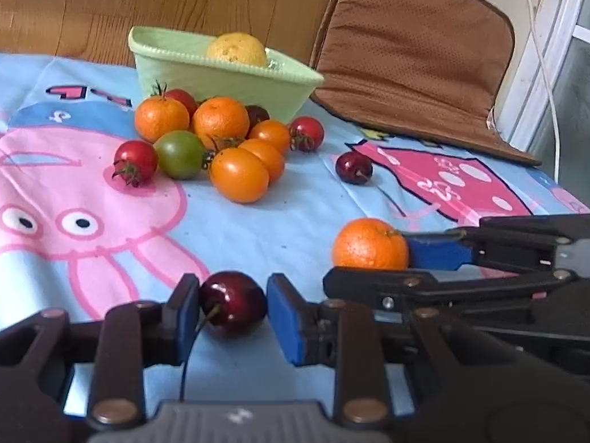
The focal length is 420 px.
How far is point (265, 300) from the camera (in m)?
0.151
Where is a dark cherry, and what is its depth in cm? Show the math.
Location: (232, 302)
Opposite edges: (210, 276), (253, 327)
Span in the image = sqrt((253 - 210)^2 + (327 - 276)^2) = 67 px
Physical span ≈ 2.4 cm
Distance from the camera = focal length * physical span / span in the image = 420 * 2.4 / 67 = 15.0 cm
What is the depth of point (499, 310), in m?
0.116
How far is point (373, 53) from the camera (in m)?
0.558
